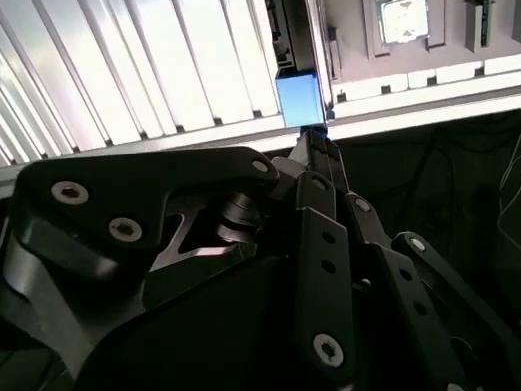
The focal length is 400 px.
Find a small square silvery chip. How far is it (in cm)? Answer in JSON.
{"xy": [402, 13], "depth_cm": 29.8}
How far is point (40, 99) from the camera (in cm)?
38.2
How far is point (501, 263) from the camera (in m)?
1.512
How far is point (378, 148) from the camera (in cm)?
129.2
